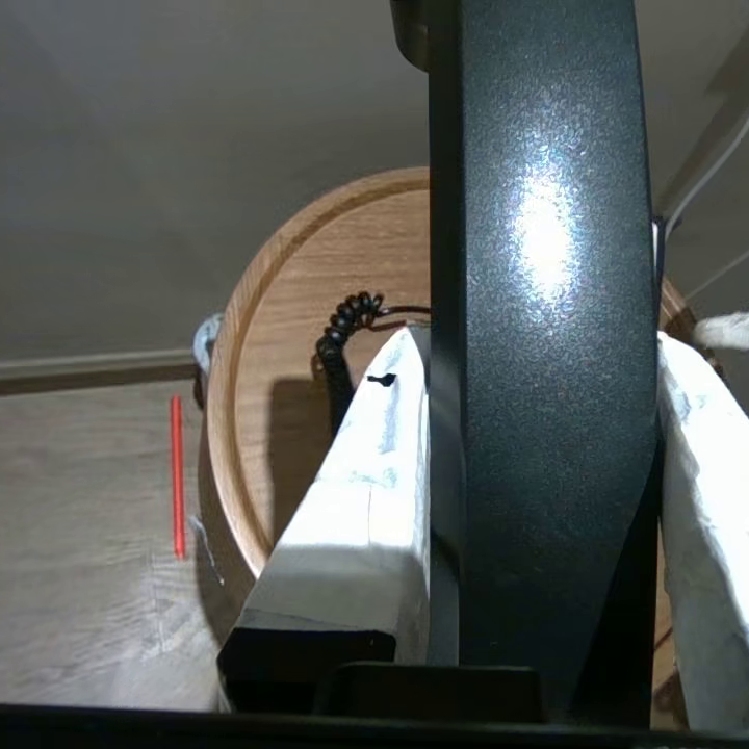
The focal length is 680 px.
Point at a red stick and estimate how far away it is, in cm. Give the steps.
Position in the image: (175, 404)
Endpoints: (175, 395), (179, 559)
Apparent size = sqrt((179 - 175)^2 + (559 - 395)^2) = 164 px
Physical size: about 24.3 cm
Distance from the camera = focal length * physical size / apparent size = 680 * 24.3 / 164 = 100.8 cm
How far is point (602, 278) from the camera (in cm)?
9.6
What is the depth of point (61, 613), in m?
0.809
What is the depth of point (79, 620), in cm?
81.2
